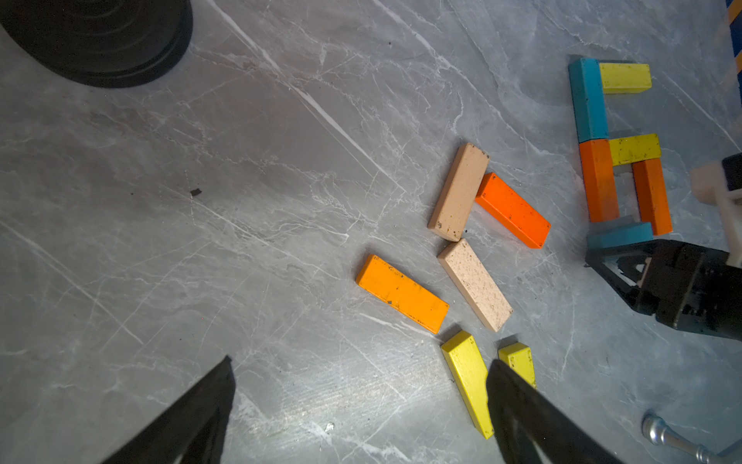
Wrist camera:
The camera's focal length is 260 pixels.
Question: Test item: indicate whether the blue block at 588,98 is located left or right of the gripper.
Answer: right

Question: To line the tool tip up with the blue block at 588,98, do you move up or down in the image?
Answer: up

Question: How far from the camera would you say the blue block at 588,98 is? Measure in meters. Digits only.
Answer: 0.301

